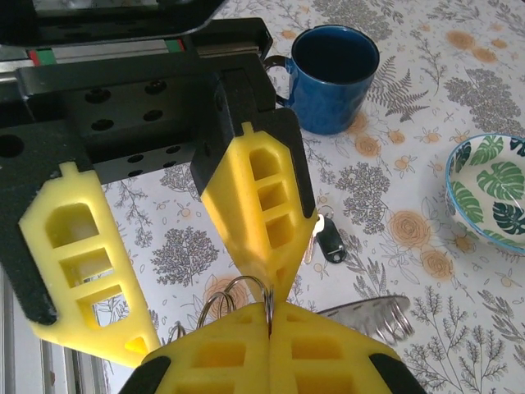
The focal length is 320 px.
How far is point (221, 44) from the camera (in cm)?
11.5
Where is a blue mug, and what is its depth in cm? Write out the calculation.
Pixel: (332, 66)
Opposite edges: (298, 35), (356, 114)
Apparent span = √((356 − 298)² + (114 − 35)²) = 98 px
True span ≈ 10.3 cm
Distance from the camera = focal length × true span ÷ apparent span = 320 × 10.3 ÷ 98 = 33.6 cm
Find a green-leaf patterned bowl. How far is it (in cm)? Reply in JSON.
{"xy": [486, 166], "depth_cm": 33.2}
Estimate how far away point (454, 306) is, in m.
0.290
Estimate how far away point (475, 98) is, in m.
0.411
